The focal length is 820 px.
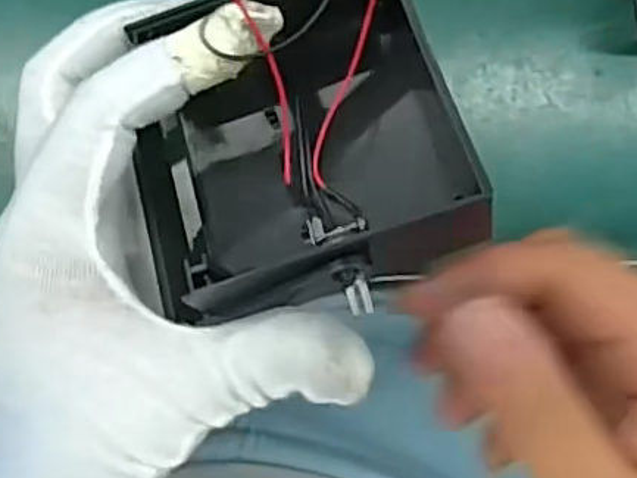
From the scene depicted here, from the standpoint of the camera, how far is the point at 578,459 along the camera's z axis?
21.4 centimetres

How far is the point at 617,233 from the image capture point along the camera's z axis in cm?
35.8

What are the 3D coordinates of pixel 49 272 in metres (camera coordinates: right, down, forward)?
(-0.071, 0.008, 0.218)

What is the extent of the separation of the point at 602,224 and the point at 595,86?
59 mm

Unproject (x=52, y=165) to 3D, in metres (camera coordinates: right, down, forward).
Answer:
(-0.071, -0.020, 0.215)

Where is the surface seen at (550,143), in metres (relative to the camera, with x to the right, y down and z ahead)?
(0.098, -0.042, 0.349)

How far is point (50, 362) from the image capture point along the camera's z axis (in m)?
0.223

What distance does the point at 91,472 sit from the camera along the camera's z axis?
22.8cm

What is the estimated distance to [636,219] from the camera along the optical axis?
0.358 metres

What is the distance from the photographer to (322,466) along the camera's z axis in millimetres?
441

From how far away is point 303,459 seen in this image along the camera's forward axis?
0.442 m

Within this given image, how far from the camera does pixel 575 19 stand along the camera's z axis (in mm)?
348

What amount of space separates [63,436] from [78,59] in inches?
4.22

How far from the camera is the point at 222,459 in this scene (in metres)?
0.430

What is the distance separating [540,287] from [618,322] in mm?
21
